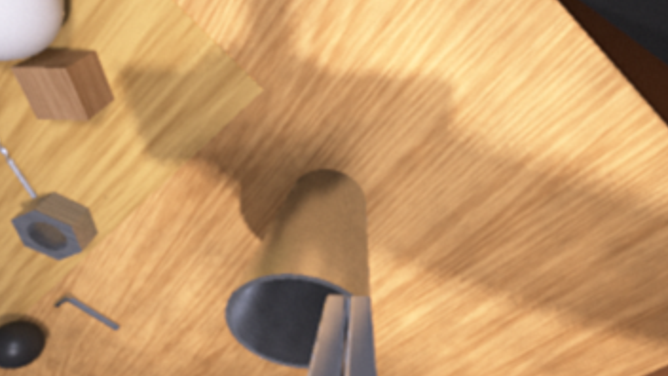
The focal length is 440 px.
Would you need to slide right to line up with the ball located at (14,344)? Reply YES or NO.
NO

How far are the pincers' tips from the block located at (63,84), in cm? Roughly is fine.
19 centimeters

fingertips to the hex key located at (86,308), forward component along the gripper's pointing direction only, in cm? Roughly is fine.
15 centimeters

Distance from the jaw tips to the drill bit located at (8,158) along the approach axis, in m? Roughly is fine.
0.15 meters

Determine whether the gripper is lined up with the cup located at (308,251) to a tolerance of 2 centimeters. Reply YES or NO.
NO

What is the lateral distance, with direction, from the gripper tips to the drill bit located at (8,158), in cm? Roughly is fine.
22 centimeters left

